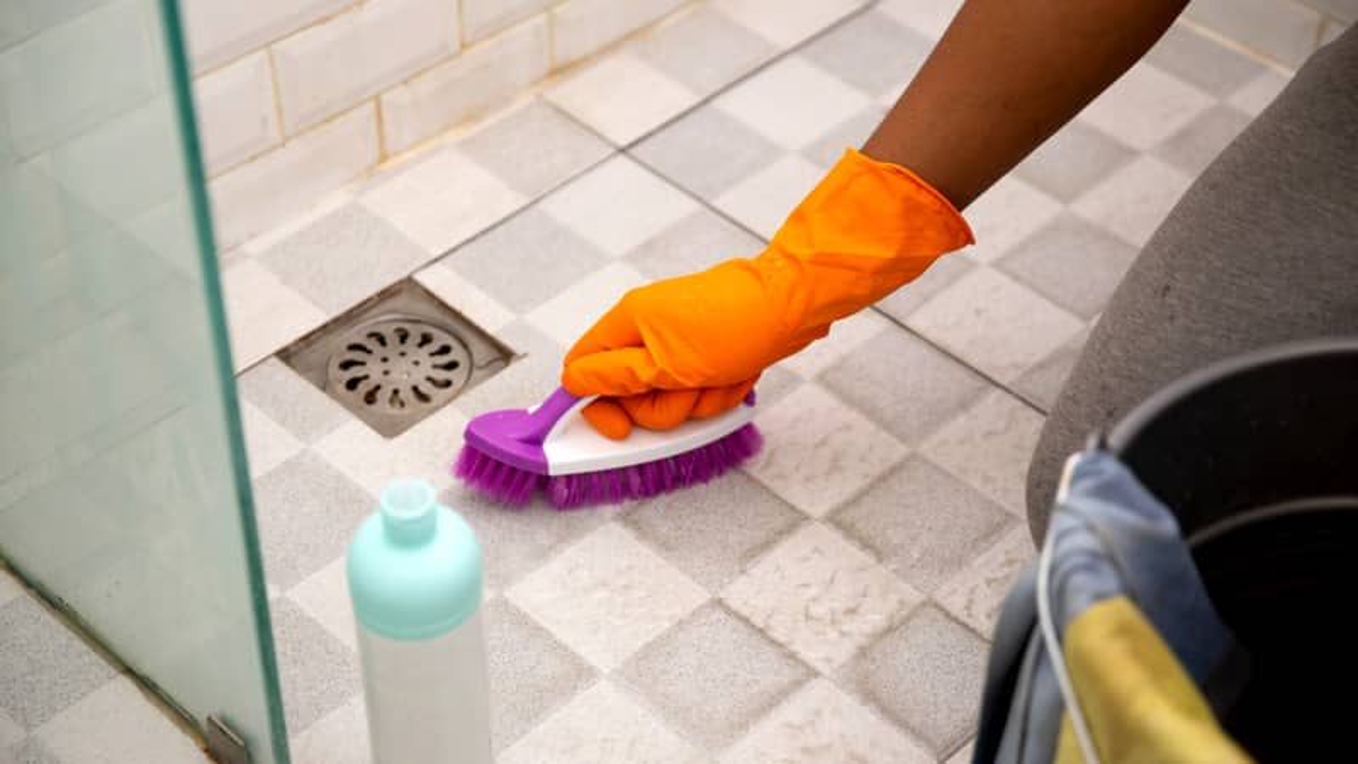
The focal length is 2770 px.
> How long is the scrub brush? Report lengths in centimeters. Round it. Return JSON.
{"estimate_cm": 18}
> What's your best estimate of how long the white brush body is? Report lengths in centimeters. Round it. Return JSON.
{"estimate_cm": 13}
> open gripper how much for the white brush body? Report lengths in centimeters. Round it. Return JSON.
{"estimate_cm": 5}
> What is the length of the floor drain at (x=396, y=357) at its widest or tallest, whichever is longer? Report lengths in centimeters. Round it. Return JSON.
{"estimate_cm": 14}
